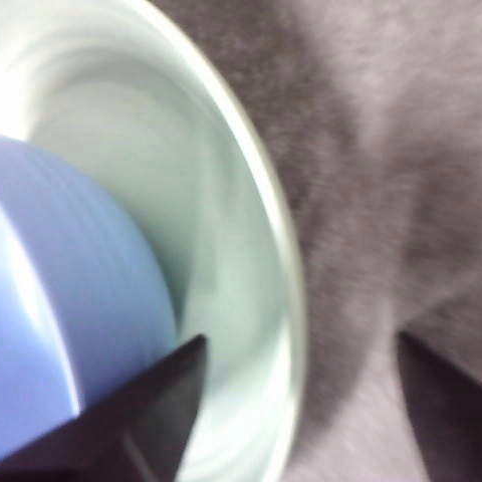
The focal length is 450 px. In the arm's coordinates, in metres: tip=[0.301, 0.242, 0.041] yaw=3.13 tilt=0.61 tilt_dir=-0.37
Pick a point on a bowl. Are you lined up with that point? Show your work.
Bowl: at (74, 315)
Spot straight below the gripper: (305, 347)
Error right in the picture ≈ -0.020 m
Error up in the picture ≈ 0.020 m
Picture right, in the arm's axes = (cos(yaw), sin(yaw)) = (cos(3.13), sin(3.13)) = (-1.000, 0.012)
Picture up, in the arm's axes = (-sin(yaw), cos(yaw)) = (-0.012, -1.000)
Move = error right * picture right + error up * picture up = -0.020 * (-1.000, 0.012) + 0.020 * (-0.012, -1.000) = (0.020, -0.020) m
New position = tip + move = (0.301, 0.242) + (0.020, -0.020) = (0.321, 0.222) m
Length of the move = sqrt(0.020^2 + (-0.020)^2) = 0.028 m
Lined up (within 0.02 m)? 0.028 >= 0.02, so no
